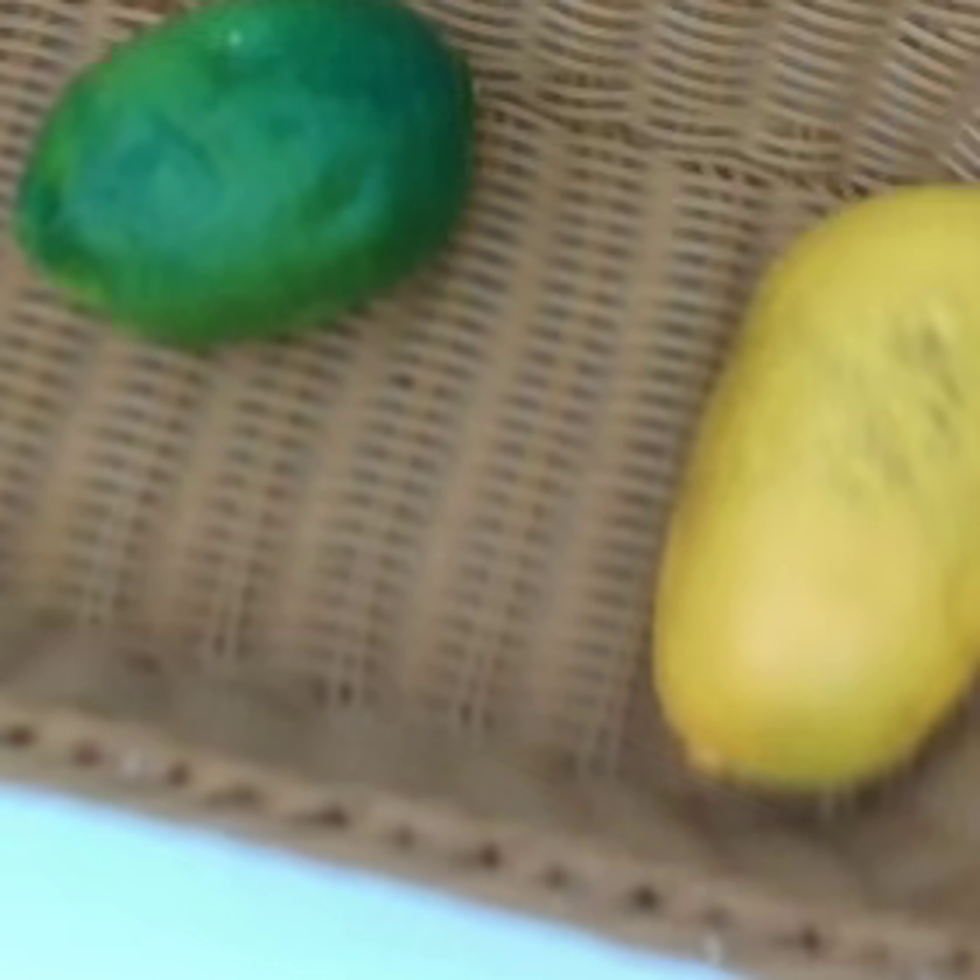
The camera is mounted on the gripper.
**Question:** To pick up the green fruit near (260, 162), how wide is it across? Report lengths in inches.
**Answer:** 2.4 inches

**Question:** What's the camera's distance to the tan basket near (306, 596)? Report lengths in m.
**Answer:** 0.404 meters

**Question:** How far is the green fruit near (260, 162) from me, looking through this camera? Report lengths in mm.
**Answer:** 373 millimeters

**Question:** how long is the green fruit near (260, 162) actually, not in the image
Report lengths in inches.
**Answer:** 3.5 inches

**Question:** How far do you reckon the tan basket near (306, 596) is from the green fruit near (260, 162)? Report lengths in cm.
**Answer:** 8.8 centimeters

